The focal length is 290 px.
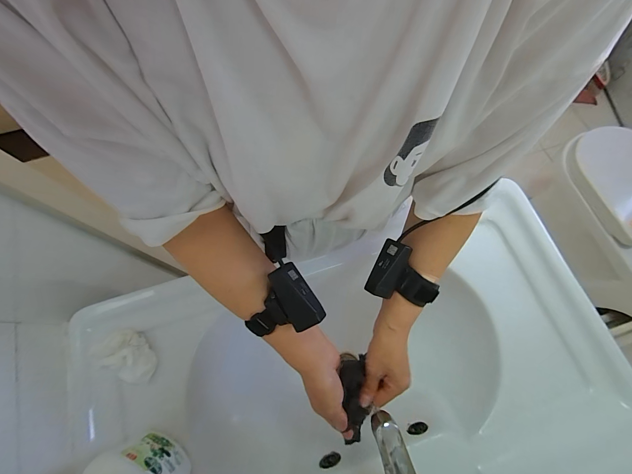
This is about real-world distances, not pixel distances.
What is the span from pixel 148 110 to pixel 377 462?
507 mm

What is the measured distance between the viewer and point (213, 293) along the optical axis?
306 mm

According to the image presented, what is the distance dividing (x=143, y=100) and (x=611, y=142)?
1707 millimetres

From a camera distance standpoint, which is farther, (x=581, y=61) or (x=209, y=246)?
(x=209, y=246)

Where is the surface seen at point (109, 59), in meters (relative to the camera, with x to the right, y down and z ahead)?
(-0.101, -0.087, 0.143)

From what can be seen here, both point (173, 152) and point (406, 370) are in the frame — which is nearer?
point (173, 152)

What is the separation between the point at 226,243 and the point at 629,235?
120.0 centimetres

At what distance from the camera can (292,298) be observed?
0.995 ft

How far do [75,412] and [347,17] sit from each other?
22.46 inches

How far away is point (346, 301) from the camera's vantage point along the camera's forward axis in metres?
0.509

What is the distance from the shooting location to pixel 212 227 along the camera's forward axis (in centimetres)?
29.3

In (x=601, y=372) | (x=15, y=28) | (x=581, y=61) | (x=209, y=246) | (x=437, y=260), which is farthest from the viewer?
(x=601, y=372)

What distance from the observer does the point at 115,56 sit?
14.5 cm

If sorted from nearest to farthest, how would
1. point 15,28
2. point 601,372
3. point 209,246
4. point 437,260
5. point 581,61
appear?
point 15,28 → point 581,61 → point 209,246 → point 437,260 → point 601,372

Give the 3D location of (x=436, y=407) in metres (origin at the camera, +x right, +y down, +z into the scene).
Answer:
(0.192, 0.273, 0.469)

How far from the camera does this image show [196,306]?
49.5 cm

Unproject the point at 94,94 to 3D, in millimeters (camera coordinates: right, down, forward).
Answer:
(-115, -74, 153)

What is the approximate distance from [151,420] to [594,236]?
50.77 inches

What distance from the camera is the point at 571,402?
0.435m

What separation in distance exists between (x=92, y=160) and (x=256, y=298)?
0.606 feet

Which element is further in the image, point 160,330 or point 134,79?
point 160,330

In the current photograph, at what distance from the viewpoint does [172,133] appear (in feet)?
0.614

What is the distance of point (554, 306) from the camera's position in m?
0.484
